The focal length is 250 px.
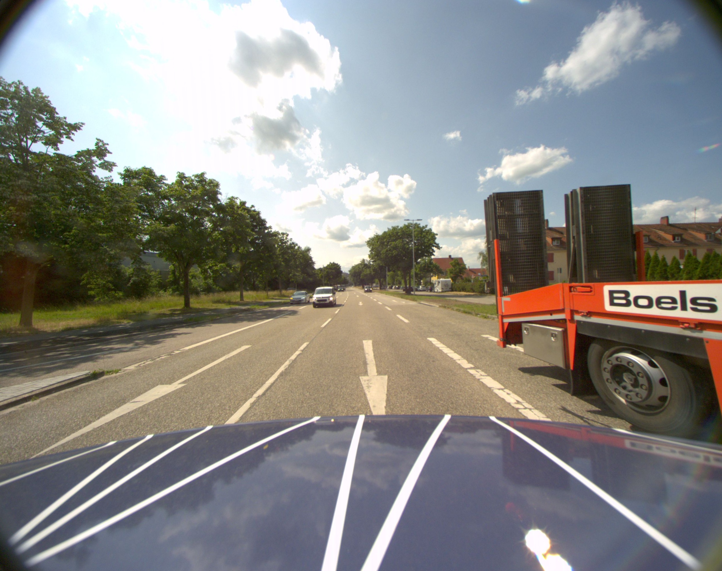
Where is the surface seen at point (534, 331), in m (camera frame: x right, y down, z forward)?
(2.46, 0.61, 3.63)

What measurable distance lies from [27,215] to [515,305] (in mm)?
15116

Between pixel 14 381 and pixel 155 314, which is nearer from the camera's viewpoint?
pixel 14 381

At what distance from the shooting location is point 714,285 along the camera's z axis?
1605 cm

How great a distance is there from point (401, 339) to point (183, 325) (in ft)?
38.8

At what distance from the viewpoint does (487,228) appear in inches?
188

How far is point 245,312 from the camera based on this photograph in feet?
65.1

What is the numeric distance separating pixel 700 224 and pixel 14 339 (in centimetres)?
7608

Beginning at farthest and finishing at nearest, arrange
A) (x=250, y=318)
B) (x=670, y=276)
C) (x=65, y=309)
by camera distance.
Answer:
(x=65, y=309), (x=670, y=276), (x=250, y=318)

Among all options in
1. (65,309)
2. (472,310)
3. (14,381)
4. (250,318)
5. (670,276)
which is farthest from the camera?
(65,309)

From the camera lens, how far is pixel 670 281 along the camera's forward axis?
18269 mm

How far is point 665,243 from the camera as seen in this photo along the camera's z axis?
124ft

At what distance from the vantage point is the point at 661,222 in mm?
41970

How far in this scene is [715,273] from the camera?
15898mm

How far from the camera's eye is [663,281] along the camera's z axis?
61.4ft

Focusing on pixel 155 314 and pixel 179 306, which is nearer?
pixel 155 314

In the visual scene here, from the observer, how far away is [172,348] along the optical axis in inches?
318

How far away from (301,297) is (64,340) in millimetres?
19633

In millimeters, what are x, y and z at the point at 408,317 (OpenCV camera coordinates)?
(2412, 1527, 13319)

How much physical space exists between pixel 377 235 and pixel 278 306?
2178cm

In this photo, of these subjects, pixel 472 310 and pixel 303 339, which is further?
pixel 472 310

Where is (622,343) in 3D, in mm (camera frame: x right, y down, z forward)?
(2449, 516, 2386)

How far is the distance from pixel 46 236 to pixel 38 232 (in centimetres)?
27
